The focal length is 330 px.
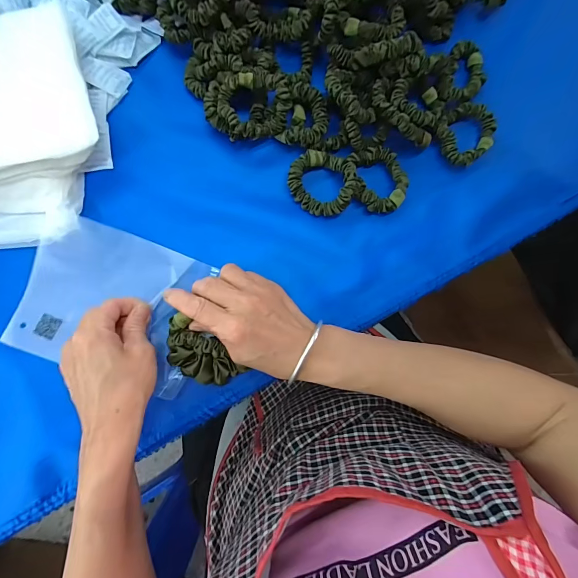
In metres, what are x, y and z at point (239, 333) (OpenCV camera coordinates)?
(-0.038, 0.034, 0.255)

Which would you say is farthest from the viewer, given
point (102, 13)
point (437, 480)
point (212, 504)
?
point (212, 504)

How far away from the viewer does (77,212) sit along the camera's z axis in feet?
1.040

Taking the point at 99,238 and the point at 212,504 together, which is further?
the point at 212,504

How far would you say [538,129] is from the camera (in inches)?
14.70

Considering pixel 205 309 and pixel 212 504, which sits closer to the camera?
pixel 205 309

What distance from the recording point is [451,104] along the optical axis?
0.349 metres

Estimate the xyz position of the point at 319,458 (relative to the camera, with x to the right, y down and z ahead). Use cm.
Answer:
(2.8, 15.7, 30.5)

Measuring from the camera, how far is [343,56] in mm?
339

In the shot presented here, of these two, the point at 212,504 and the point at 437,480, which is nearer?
the point at 437,480

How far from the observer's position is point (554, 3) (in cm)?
39.5

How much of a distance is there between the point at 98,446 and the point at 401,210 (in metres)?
0.340

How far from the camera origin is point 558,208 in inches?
13.67

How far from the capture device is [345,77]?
329 mm

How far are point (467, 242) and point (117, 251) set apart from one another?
0.356 metres

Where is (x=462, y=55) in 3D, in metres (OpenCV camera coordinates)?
(0.190, -0.256, 0.362)

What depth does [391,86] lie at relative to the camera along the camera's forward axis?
33.0 centimetres

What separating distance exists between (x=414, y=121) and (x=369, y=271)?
15.3 cm

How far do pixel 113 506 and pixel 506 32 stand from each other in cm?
60.5

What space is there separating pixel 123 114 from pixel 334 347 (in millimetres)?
311

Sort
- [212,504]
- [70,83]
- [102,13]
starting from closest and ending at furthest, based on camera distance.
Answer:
[70,83] < [102,13] < [212,504]

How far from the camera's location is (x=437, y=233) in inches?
13.71

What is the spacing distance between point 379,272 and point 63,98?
33.7 centimetres
